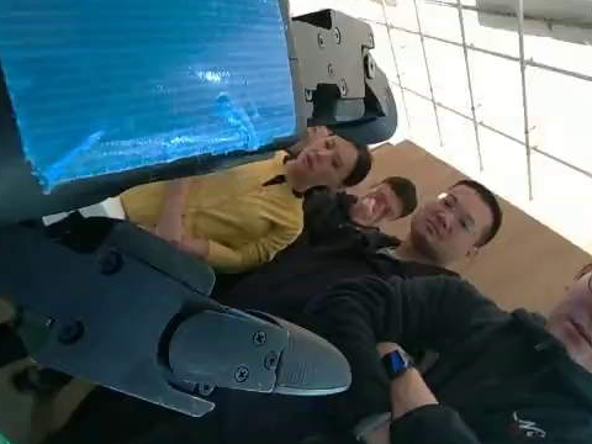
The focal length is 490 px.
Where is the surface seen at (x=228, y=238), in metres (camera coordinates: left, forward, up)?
(0.174, 1.265, -0.044)

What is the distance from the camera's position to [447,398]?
678 mm

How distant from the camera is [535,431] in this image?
603 mm

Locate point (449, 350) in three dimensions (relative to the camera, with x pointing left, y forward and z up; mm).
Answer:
(-239, 739, -200)

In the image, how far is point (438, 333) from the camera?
765mm

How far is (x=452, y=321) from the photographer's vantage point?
771 mm

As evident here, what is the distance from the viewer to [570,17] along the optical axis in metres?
2.818

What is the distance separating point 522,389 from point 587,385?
8.3cm

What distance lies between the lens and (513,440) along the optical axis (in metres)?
0.598

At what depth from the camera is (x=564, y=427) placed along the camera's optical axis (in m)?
0.602

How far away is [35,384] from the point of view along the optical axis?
1.858 m

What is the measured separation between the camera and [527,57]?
10.720 ft

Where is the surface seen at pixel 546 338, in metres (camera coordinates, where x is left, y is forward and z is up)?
(-0.365, 0.686, -0.169)
